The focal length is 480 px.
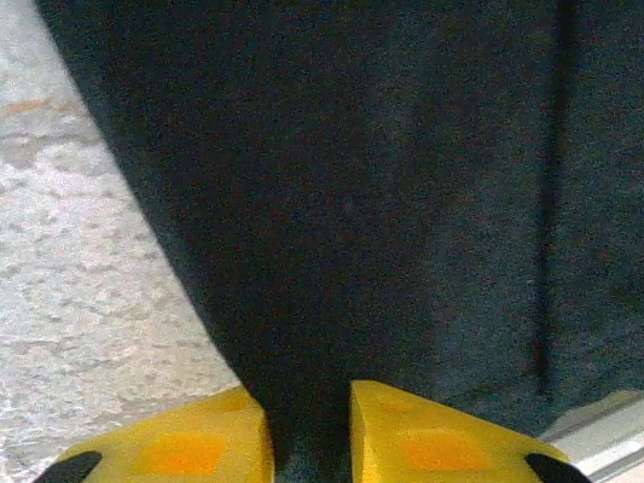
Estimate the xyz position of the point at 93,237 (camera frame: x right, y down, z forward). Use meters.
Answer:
(-0.037, -0.001, 0.075)

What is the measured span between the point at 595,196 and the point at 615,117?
0.02 meters

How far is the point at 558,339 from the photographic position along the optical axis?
12.3 centimetres

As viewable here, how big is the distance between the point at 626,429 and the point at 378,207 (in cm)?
13.6

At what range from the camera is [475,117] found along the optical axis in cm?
9.1

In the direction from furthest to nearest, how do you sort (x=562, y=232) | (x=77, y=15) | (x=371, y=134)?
1. (x=562, y=232)
2. (x=371, y=134)
3. (x=77, y=15)

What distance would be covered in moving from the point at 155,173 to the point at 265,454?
4.7 cm

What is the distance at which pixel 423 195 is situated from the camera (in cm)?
9.2

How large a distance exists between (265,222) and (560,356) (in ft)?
0.29

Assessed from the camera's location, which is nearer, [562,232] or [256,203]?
[256,203]

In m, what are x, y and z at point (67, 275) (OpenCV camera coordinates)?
(-0.042, 0.006, 0.076)

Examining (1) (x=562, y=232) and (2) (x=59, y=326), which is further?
(1) (x=562, y=232)

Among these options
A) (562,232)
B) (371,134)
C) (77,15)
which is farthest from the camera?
(562,232)

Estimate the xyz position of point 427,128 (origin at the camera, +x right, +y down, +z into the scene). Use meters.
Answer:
(0.019, -0.021, 0.087)

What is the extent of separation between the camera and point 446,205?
95 mm

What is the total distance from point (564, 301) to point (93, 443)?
4.24 inches

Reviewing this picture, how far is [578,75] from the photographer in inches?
3.74

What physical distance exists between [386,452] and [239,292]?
0.123 ft

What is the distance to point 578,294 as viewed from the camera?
0.394 feet

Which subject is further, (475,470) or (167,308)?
(167,308)

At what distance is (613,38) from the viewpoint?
0.09 m

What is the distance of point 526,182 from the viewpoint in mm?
102

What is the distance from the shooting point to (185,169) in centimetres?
7.5
